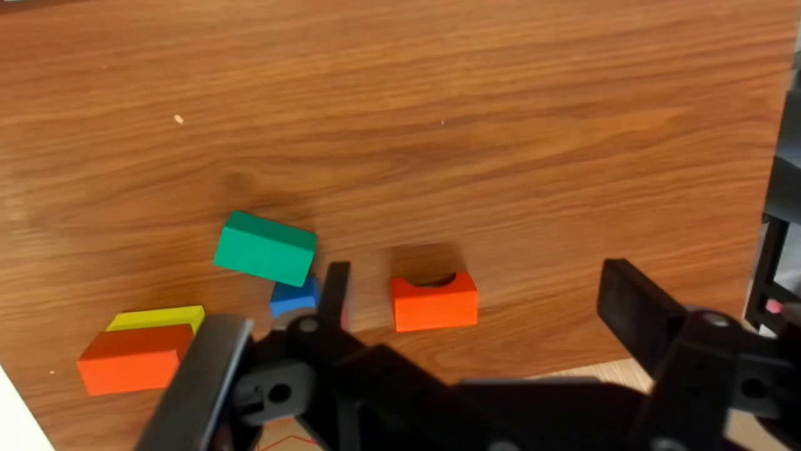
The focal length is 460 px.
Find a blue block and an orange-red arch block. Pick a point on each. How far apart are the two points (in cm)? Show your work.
Blue block: pixel (293, 298), depth ≈ 31.5 cm
Orange-red arch block: pixel (429, 307), depth ≈ 32.9 cm
Difference across the image ≈ 9.5 cm
Depth difference = 32.9 - 31.5 = 1.4 cm
Distance = √(difference across the image² + depth difference²) = √(9.5² + 1.4²) = 9.6 cm
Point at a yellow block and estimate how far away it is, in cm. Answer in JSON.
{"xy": [182, 315], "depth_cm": 33.1}
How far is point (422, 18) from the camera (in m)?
0.277
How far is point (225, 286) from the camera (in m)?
0.338
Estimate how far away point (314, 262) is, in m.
0.337
